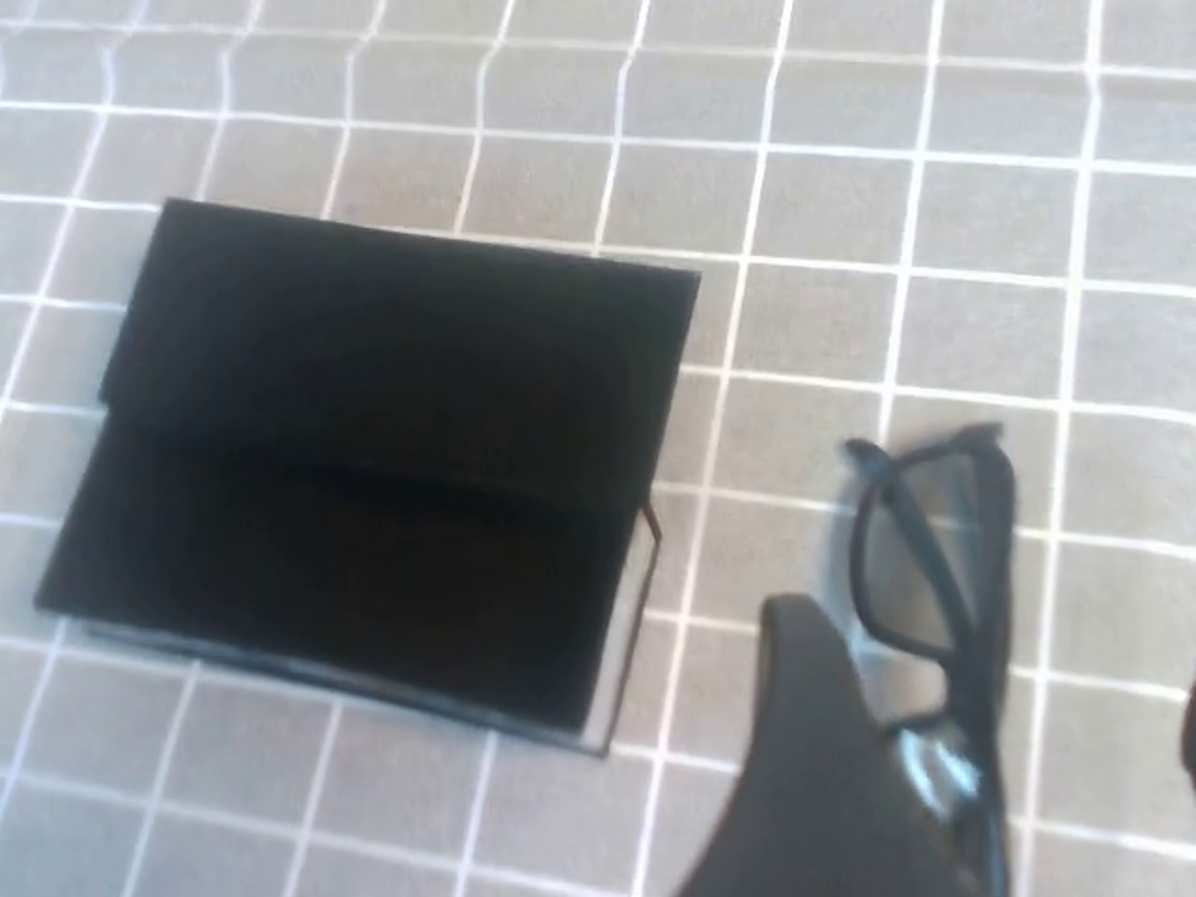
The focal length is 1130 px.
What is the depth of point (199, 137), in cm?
42.7
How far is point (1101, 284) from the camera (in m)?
0.34
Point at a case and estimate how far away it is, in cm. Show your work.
Pixel: (376, 451)
Opposite edges: (103, 384), (655, 516)
Size in the image = √((655 − 103)² + (516 − 384)²) = 568 px
Actual size ≈ 16.8 cm
Depth = focal length × actual size / size in the image = 1130 × 16.8 / 568 = 33.4 cm
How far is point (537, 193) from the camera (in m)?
0.38
